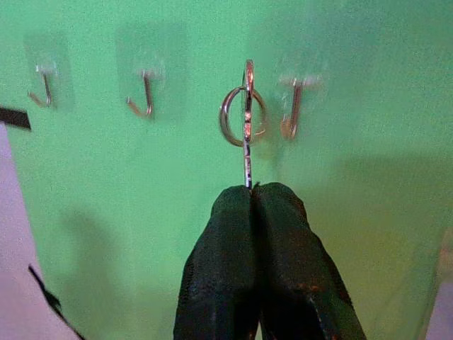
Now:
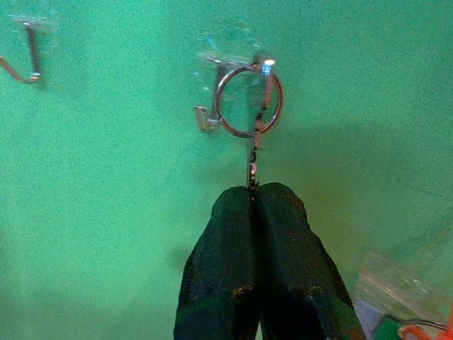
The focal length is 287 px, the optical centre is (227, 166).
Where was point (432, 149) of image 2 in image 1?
out of view
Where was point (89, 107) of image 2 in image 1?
[189, 131]
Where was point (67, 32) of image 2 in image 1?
[172, 76]
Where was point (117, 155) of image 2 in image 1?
[211, 168]
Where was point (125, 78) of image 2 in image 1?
[217, 106]
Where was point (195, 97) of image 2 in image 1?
[275, 114]
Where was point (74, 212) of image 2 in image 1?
[176, 217]
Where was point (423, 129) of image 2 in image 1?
out of view
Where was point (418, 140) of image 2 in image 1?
out of view
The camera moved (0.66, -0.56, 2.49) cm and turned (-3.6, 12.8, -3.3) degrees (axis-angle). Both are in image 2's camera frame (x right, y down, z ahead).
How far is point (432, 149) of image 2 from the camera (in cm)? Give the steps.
In image 1: out of view, so can't triangulate
Depth by eye ≈ 9.6 cm
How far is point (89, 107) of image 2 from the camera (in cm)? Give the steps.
In image 1: (189, 131)
Lens distortion: small
Without the rotation = (189, 131) rotated by (3.6, -12.8, 3.3) degrees = (123, 106)
Disparity in x = 123 − 89 = 34 px
Pixels from centre = 123 − 227 = -104 px
Depth = (focal length × move right − pixels from centre × move ahead) / disparity = (287 × 0.66 − (-104) × 2.49) / 34 = (189.42 − (-258.96)) / 34 = 448.38 / 34 = 13.2 cm
